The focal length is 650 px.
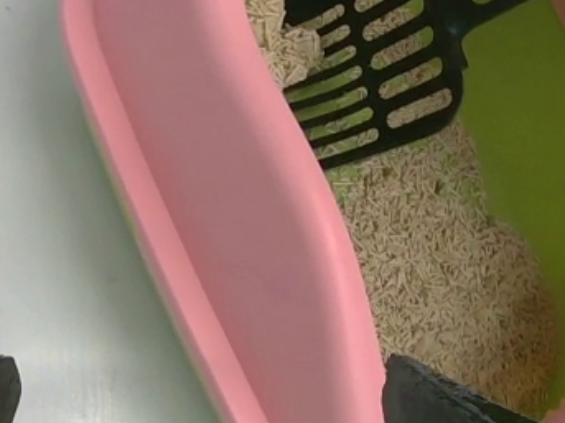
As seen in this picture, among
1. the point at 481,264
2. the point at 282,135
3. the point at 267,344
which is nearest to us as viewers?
the point at 282,135

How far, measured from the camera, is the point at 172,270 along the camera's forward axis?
0.22 metres

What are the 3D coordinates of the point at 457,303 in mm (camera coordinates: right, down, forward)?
(100, 54, 387)

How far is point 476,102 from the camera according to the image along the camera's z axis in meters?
0.43

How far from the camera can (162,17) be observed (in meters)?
0.20

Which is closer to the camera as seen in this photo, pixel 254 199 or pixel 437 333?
pixel 254 199

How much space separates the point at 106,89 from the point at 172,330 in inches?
5.11

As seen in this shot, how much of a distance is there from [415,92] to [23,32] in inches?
7.48

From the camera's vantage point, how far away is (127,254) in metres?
0.31

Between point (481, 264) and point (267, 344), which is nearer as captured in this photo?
point (267, 344)

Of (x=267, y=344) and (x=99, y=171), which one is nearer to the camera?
(x=267, y=344)

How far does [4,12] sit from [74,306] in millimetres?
150

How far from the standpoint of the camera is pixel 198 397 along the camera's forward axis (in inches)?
12.04

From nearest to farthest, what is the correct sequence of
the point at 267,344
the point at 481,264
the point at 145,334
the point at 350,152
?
the point at 267,344
the point at 145,334
the point at 350,152
the point at 481,264

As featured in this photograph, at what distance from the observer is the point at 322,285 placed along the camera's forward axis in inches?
7.72

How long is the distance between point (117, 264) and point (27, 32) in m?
0.12

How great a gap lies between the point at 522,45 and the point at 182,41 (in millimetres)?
258

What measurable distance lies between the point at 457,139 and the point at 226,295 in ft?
0.84

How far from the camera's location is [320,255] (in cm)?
19.4

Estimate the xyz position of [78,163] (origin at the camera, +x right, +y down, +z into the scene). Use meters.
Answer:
(-0.100, -0.024, 0.310)

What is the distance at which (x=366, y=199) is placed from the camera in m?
0.38

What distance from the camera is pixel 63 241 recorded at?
0.968 ft

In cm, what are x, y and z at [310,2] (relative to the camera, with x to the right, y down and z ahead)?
(1.2, -10.3, 34.0)
